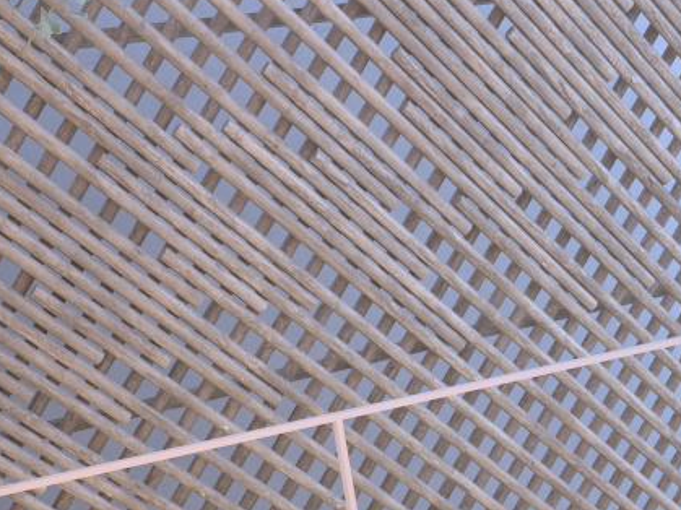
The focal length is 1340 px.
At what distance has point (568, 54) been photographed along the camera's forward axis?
367 cm

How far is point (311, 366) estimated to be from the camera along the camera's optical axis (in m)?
3.34

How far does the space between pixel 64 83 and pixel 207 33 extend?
0.34m

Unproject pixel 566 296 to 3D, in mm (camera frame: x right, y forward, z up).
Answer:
(594, 3670, -106)

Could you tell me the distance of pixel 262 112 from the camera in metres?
4.65

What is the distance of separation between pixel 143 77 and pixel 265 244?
0.43 m

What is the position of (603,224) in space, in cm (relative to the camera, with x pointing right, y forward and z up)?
(70, 374, 7)

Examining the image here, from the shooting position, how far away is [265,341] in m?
3.36

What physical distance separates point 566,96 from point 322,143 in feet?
2.28

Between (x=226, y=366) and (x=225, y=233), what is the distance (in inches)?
11.5

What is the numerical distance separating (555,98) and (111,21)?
4.92 feet

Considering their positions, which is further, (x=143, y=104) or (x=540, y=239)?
(x=143, y=104)

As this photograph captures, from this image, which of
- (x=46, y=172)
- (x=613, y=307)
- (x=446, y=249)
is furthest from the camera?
(x=446, y=249)

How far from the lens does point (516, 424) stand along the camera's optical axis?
3.67 metres

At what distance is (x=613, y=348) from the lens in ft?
12.3

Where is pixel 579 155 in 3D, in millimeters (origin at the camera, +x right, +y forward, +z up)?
(615, 3691, 239)

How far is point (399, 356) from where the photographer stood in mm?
3449

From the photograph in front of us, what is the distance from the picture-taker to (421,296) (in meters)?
3.48

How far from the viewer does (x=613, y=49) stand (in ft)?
12.2

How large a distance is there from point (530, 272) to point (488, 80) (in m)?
0.46

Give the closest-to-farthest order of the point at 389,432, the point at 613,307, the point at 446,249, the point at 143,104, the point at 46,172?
the point at 46,172, the point at 389,432, the point at 613,307, the point at 143,104, the point at 446,249

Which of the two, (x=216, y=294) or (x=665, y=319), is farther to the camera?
(x=665, y=319)

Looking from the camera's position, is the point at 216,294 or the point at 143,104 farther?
the point at 143,104
